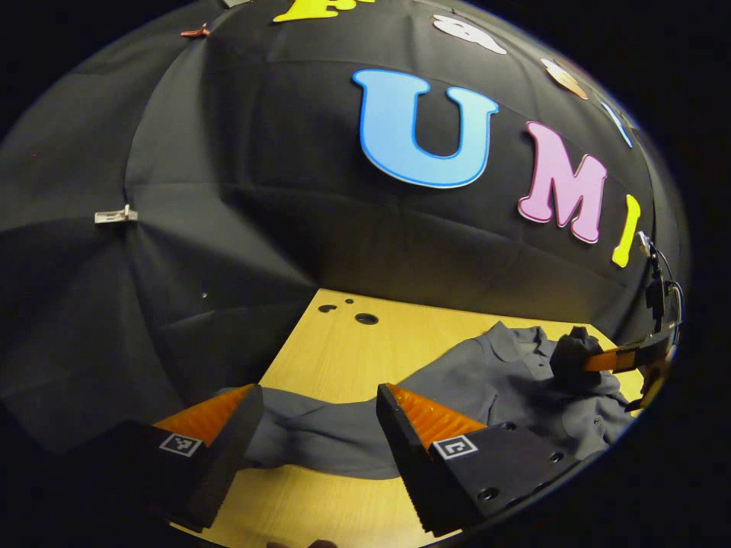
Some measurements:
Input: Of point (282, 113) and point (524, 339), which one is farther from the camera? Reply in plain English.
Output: Between point (282, 113) and point (524, 339), the one that lies farther from the camera is point (524, 339).
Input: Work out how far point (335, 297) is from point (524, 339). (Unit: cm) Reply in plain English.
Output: The vector from point (335, 297) to point (524, 339) has a length of 53.0 centimetres.
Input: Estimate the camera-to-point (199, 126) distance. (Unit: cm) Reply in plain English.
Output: In this image, the depth of point (199, 126) is roughly 35.7 centimetres.
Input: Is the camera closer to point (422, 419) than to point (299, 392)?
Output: yes
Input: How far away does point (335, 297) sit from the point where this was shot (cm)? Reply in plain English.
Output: Looking through the camera, point (335, 297) is about 63.6 centimetres away.
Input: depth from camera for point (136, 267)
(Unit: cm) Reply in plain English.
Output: In camera coordinates, point (136, 267) has a depth of 33.3 centimetres.
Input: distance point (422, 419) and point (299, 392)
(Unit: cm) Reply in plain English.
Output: The vector from point (422, 419) to point (299, 392) has a length of 24.6 centimetres.
